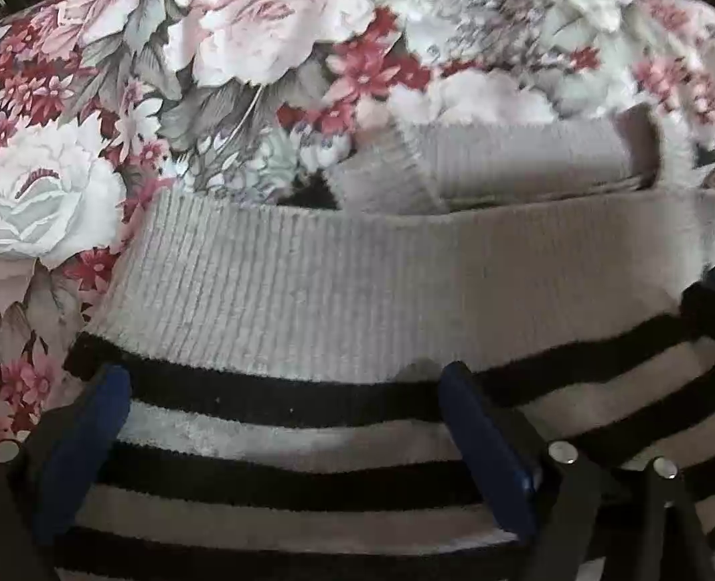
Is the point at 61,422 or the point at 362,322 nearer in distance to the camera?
the point at 61,422

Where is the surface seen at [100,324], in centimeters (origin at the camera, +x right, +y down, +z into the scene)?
(-6.9, 1.0, 9.6)

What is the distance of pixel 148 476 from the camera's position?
0.087 meters

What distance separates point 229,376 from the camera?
9.8 cm

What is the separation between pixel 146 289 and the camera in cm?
9.8

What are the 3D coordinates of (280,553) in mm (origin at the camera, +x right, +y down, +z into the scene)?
(-15, 63, 83)

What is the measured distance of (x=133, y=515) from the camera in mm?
82

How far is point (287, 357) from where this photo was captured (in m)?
0.101

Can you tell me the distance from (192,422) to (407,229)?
2.95 inches

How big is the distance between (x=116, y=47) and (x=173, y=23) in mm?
23

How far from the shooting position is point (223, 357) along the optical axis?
3.88 inches

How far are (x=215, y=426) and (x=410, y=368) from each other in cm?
5.1

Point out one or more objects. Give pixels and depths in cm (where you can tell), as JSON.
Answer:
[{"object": "small knit sweater", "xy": [357, 300], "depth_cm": 10.6}, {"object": "floral cloth", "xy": [35, 166]}]

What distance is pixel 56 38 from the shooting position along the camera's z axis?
4.20 inches

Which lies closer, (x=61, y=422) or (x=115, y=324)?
(x=61, y=422)

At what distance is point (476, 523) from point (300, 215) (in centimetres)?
9.3

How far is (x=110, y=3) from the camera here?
0.110 metres
